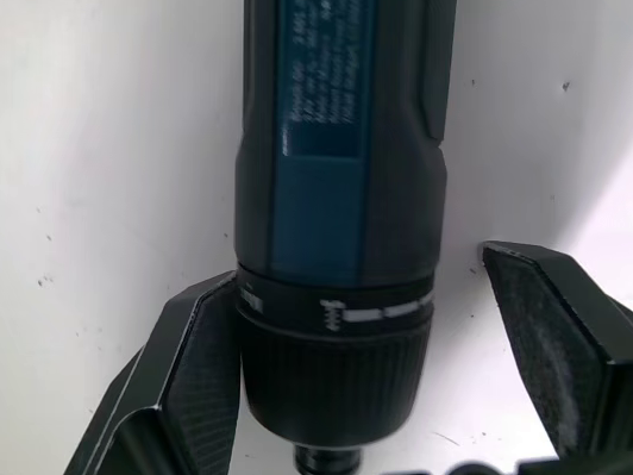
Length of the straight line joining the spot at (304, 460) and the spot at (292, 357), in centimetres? 2.6
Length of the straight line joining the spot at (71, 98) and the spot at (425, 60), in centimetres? 8.8
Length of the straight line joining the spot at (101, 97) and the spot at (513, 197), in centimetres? 9.9
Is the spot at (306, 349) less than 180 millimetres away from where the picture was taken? yes
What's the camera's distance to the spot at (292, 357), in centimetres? 8.1
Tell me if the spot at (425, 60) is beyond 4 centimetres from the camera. yes
